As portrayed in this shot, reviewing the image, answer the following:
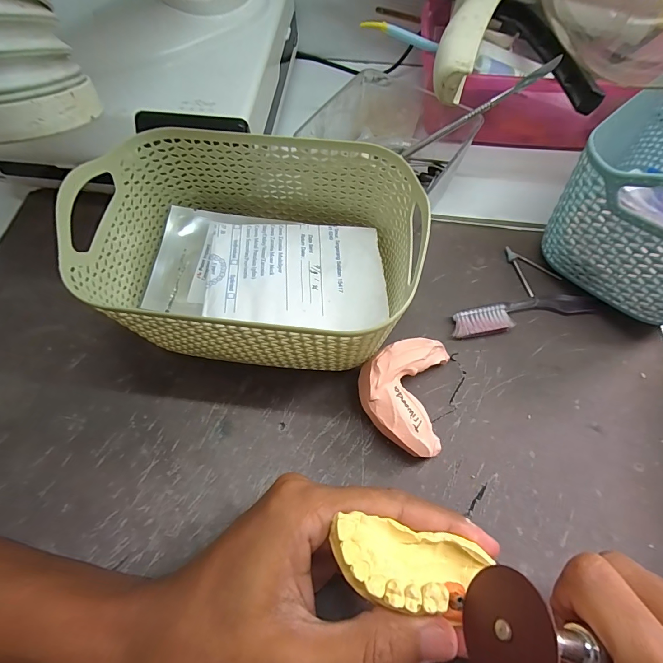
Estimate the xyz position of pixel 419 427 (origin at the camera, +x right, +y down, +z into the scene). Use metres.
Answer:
(0.048, 0.052, 0.196)

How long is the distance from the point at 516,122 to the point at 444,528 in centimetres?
30.9

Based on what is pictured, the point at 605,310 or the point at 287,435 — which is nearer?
the point at 287,435

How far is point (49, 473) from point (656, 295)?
0.364 meters

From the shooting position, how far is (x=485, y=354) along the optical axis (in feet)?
0.777

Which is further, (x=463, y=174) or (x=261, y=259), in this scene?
(x=463, y=174)

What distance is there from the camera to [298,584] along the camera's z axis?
0.139m

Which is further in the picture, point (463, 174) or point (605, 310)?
point (463, 174)

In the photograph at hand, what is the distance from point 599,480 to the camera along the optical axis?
0.680 feet

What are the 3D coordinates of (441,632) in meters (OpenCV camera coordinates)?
(0.038, 0.105, 0.124)

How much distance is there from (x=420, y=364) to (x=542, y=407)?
0.085 metres

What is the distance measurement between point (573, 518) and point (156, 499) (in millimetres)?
234

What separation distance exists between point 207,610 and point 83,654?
5.0cm

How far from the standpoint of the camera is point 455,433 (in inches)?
8.57

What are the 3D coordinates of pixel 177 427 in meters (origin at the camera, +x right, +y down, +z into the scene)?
(-0.093, 0.058, 0.217)

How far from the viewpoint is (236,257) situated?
0.707ft

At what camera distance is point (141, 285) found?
224mm

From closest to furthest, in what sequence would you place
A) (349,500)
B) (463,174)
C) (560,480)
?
(349,500)
(560,480)
(463,174)

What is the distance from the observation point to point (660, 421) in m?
0.220

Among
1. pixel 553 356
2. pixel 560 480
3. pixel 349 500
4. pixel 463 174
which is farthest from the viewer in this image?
pixel 463 174

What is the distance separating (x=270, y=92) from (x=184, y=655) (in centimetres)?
33.1

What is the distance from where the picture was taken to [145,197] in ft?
0.718

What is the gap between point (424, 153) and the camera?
0.929 ft
